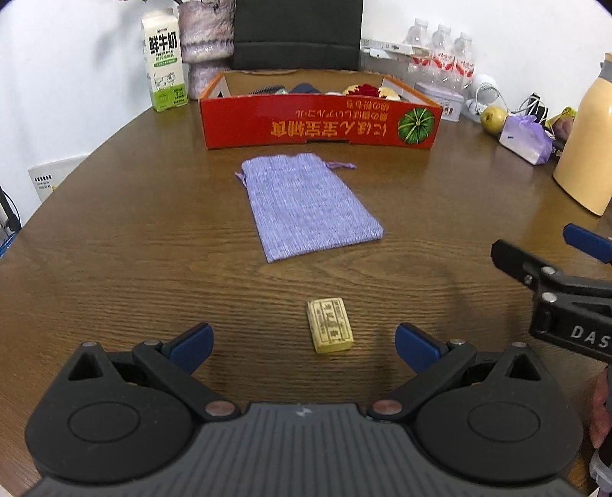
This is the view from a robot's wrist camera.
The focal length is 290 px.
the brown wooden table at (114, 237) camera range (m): 0.221
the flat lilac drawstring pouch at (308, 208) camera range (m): 0.249
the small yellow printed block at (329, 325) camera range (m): 0.160
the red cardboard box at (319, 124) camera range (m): 0.334
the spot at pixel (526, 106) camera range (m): 0.547
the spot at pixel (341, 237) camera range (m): 0.221
